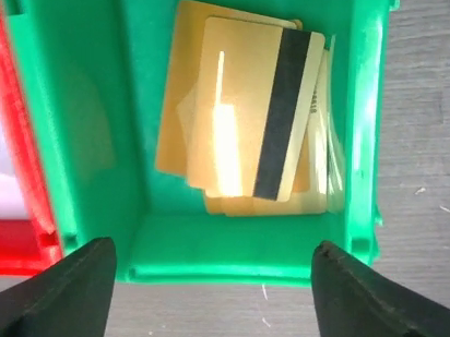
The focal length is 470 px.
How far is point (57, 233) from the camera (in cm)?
18.5
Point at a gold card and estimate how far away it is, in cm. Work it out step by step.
Position in the image: (261, 58)
Edge pixels: (239, 195), (266, 25)
Apparent size = sqrt((266 - 239)^2 + (195 - 25)^2) = 172 px
Actual size: about 8.3 cm
Distance = focal length * actual size / apparent size = 470 * 8.3 / 172 = 22.7 cm
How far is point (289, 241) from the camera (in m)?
0.23
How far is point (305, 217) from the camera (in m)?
0.25
